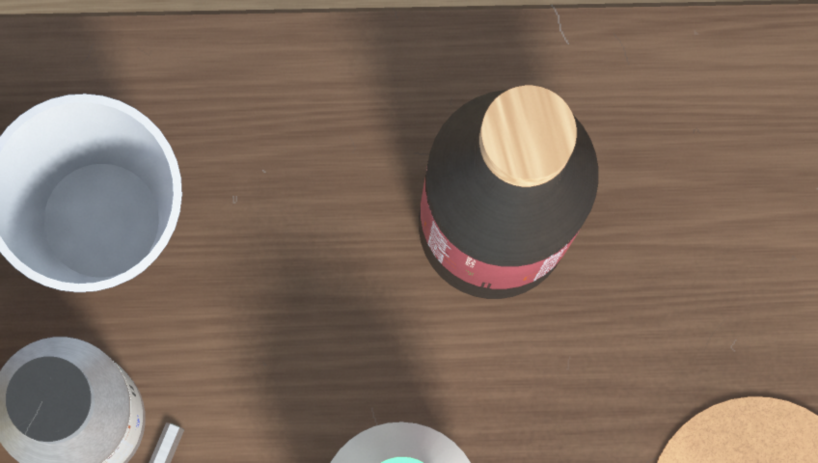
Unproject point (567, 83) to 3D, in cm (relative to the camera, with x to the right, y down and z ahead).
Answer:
(6.3, -5.9, 113.3)

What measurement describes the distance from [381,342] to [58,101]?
0.17m

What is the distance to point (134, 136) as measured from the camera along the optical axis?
1067 millimetres

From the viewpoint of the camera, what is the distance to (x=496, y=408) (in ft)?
3.66

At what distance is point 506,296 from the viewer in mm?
1116

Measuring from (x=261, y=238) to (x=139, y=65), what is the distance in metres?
0.09

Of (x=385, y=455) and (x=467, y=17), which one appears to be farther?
(x=467, y=17)

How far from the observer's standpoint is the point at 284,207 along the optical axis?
1.12 m

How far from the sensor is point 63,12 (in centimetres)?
184.4

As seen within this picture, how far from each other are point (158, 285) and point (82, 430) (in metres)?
0.13

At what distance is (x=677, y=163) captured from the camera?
44.49 inches

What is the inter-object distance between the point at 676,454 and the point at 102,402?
237 mm

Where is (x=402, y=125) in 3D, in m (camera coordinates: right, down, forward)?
(-0.002, -0.042, 1.130)

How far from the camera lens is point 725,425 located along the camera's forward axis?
3.653 feet

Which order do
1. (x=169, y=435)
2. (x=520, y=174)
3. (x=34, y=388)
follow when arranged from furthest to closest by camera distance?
(x=169, y=435) > (x=34, y=388) > (x=520, y=174)

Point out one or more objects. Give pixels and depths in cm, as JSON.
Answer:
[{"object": "cup", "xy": [86, 193], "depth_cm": 112.0}]

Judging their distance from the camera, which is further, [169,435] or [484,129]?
[169,435]

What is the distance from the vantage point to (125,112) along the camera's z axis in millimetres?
1043
